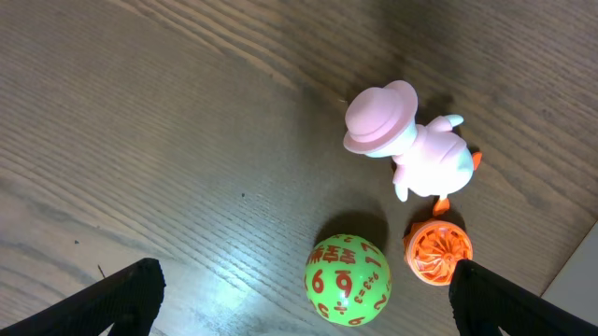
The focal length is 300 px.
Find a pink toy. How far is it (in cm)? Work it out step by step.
Position in the image: (436, 163)
Opposite edges: (356, 97), (465, 185)
Size in pixels = √((465 - 356)² + (185 - 97)²) = 140 px
True size ≈ 10.4 cm
Depth = focal length · true size / size in pixels = 300 · 10.4 / 140 = 22.3 cm
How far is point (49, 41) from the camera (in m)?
0.27
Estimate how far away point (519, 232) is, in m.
0.26
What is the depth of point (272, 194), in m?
0.27
